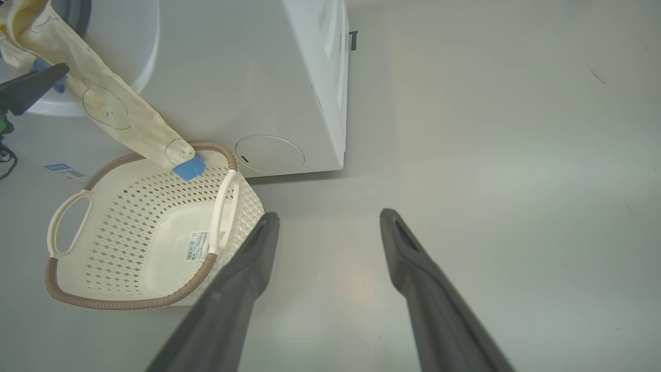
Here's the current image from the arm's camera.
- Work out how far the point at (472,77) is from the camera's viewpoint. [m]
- The camera is 0.521 meters from the point at (472,77).
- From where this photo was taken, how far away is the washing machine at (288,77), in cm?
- It's 28.4 centimeters away.
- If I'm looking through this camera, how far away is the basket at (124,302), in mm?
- The depth is 297 millimeters.
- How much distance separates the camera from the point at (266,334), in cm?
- Roughly 38.9 centimeters.
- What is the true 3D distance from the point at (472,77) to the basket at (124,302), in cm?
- About 69.6 centimeters, straight-line.
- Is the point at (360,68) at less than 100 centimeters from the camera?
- yep
